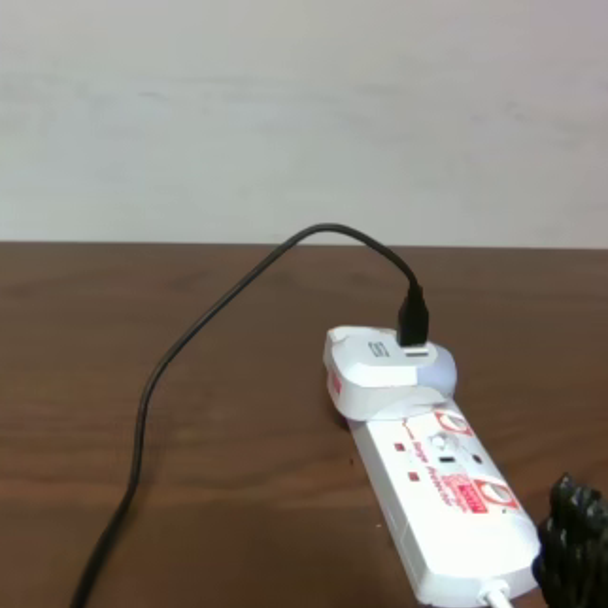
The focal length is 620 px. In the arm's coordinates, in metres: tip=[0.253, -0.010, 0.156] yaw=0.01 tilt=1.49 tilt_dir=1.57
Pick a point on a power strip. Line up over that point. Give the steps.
Power strip: pixel (446, 501)
Going straight down, the gripper lands: below the image
Error right in the image ≈ 0.112 m
Error up in the image ≈ 0.152 m
Image right, in the arm's axes = (cos(yaw), sin(yaw)) = (cos(0.01), sin(0.01)) = (1.000, 0.010)
Image up, in the arm's axes = (-sin(yaw), cos(yaw)) = (-0.010, 1.000)
Move = error right * image right + error up * image up = 0.112 * (1.000, 0.010) + 0.152 * (-0.010, 1.000) = (0.110, 0.153) m
Target = tip + move = (0.253, -0.010) + (0.110, 0.153) = (0.363, 0.143) m
Length of the move = sqrt(0.110^2 + 0.153^2) = 0.188 m
Lined up to begin with (within 0.02 m)? 0.188 >= 0.02, so no
